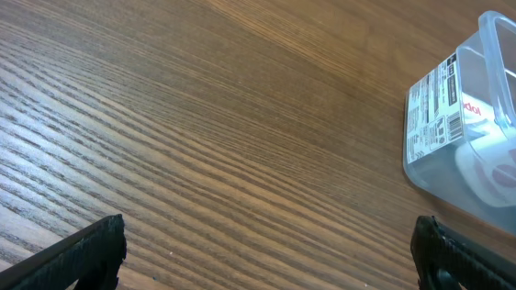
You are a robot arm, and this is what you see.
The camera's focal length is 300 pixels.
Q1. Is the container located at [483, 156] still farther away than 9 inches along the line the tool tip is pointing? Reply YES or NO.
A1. NO

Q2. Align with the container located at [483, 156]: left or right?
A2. right

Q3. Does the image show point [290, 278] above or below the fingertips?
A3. below

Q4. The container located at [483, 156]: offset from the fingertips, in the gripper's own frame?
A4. right 5.7 inches, down 1.4 inches, forward 3.9 inches

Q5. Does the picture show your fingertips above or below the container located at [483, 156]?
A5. below

